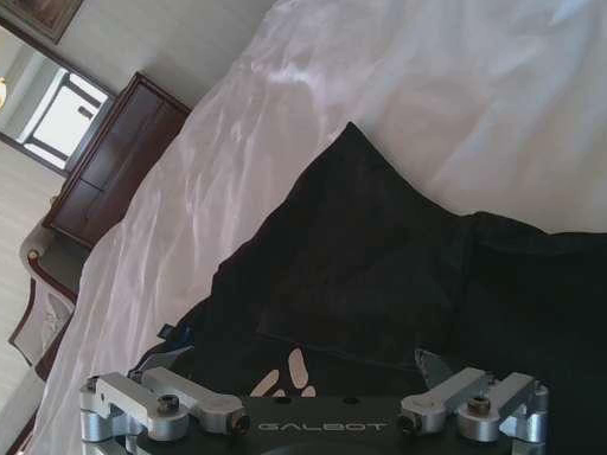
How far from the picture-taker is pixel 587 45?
0.266 m

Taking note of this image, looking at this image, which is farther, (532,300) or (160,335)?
(160,335)

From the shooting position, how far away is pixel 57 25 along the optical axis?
9.572 feet

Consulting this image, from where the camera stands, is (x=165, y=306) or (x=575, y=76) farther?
(x=165, y=306)

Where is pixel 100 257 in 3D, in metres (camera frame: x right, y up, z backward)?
(-0.620, -0.093, -1.387)

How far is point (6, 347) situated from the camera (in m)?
3.449

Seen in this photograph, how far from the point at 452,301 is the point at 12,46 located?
344.1 cm

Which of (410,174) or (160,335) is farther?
(160,335)

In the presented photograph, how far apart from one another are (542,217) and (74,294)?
9.776ft

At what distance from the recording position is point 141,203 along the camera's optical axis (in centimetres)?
128.1

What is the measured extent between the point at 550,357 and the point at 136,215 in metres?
1.182

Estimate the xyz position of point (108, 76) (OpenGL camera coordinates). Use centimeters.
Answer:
(-130.8, 101.4, -309.8)

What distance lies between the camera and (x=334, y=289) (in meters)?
0.320

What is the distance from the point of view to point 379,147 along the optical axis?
1.275ft

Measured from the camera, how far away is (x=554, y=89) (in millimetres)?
268

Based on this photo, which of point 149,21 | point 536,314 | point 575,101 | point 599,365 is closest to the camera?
point 599,365

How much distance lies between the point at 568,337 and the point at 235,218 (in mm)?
431

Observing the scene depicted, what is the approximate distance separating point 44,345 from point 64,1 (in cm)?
220.6

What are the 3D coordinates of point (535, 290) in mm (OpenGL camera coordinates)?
(103, -28, -208)

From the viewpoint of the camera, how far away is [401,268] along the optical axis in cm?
27.8

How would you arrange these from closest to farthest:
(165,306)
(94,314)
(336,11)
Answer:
(165,306), (336,11), (94,314)

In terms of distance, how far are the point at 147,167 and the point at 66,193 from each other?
0.521 m

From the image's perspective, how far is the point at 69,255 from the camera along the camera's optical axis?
300.1cm
